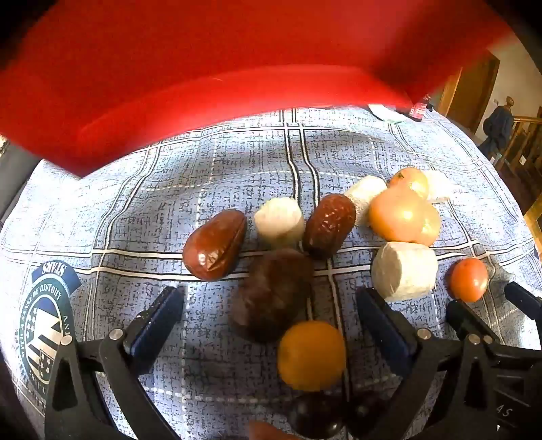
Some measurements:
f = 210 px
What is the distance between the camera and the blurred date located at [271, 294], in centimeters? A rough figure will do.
9 centimeters.
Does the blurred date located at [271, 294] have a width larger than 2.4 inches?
No.
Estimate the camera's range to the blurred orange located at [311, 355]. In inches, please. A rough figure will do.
3 inches.
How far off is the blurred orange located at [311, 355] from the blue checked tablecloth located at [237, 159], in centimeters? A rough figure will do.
16 centimeters.
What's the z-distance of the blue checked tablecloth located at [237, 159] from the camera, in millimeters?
180 millimeters.
